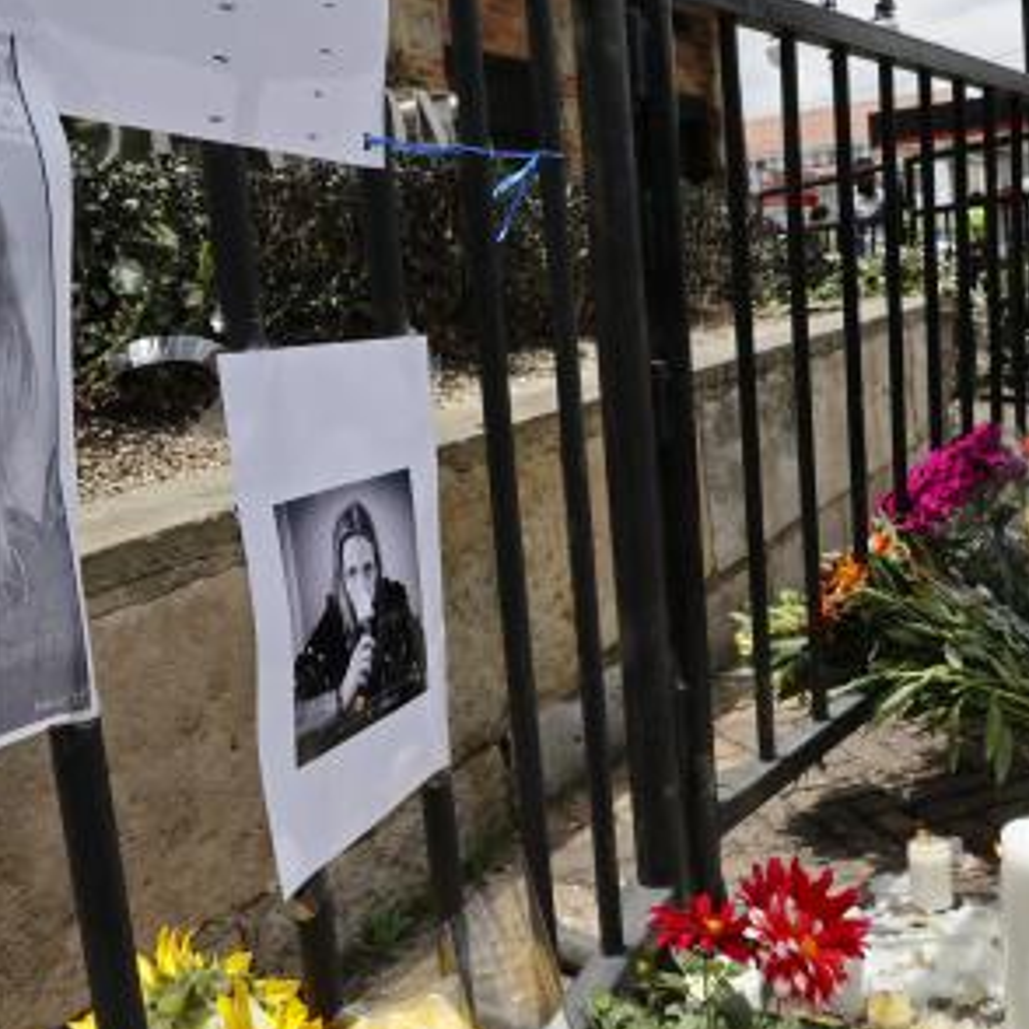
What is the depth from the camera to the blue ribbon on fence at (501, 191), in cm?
128.5
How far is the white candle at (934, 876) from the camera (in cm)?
248.0
